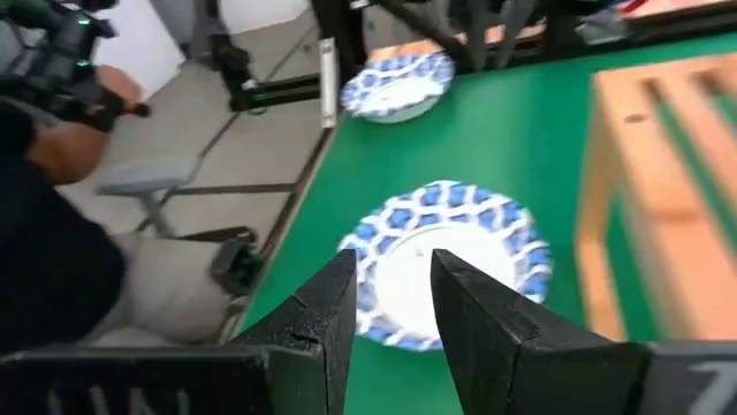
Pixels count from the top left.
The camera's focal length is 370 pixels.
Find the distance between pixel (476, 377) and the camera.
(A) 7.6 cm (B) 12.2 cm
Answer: (A) 7.6 cm
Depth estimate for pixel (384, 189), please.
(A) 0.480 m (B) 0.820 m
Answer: (A) 0.480 m
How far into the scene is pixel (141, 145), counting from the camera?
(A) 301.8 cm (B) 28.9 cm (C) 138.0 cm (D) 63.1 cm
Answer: (A) 301.8 cm
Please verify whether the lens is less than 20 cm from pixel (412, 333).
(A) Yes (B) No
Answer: (B) No
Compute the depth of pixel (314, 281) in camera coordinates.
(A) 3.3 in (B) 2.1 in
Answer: (A) 3.3 in
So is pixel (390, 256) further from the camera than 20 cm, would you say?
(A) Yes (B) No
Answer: (A) Yes
